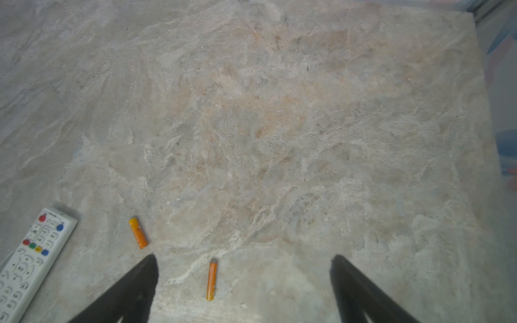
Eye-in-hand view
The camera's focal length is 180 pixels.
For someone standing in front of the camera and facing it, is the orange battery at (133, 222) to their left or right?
Right.
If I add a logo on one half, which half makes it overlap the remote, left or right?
Left.
